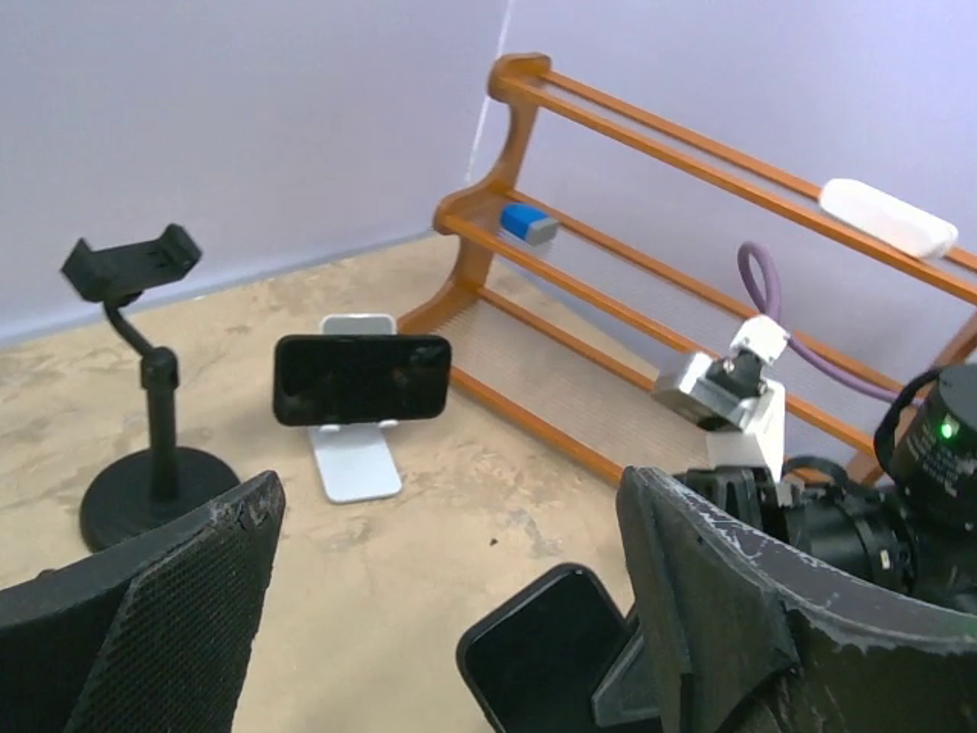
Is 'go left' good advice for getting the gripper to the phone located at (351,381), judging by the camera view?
yes

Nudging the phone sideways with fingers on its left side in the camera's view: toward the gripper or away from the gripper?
toward the gripper

